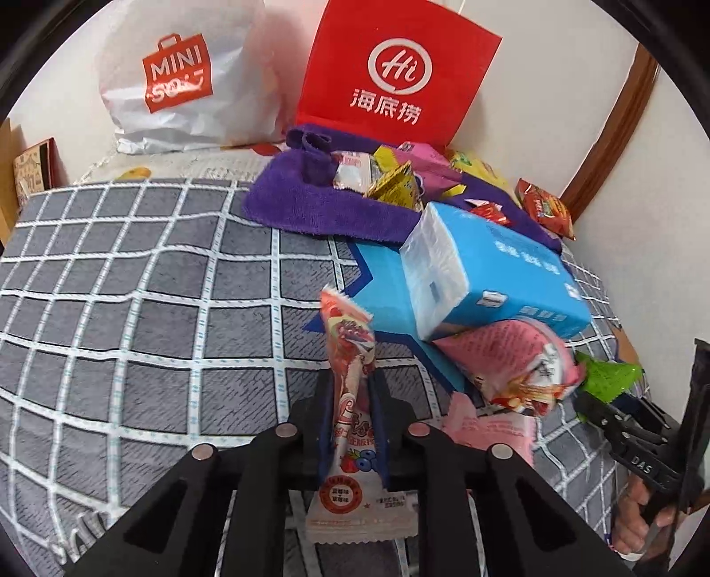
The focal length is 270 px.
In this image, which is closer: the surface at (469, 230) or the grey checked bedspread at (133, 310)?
the grey checked bedspread at (133, 310)

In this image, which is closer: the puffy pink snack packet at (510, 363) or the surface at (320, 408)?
the surface at (320, 408)

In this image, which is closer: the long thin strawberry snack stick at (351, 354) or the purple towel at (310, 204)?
the long thin strawberry snack stick

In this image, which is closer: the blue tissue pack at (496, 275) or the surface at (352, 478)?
the surface at (352, 478)

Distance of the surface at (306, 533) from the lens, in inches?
3.3 in

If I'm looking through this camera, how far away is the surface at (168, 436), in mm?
92 mm

